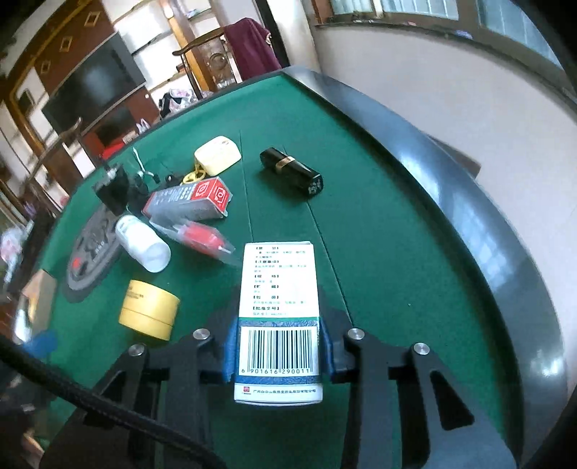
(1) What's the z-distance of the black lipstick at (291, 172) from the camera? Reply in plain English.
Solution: 17.7 cm.
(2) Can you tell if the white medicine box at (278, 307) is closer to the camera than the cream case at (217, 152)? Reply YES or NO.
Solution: YES
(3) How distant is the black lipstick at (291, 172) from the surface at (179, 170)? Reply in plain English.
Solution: approx 18.0 cm
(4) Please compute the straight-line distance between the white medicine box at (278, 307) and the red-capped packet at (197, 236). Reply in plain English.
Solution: roughly 9.4 cm
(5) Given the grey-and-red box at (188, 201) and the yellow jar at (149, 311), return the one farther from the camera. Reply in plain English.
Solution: The grey-and-red box, it's more distant.
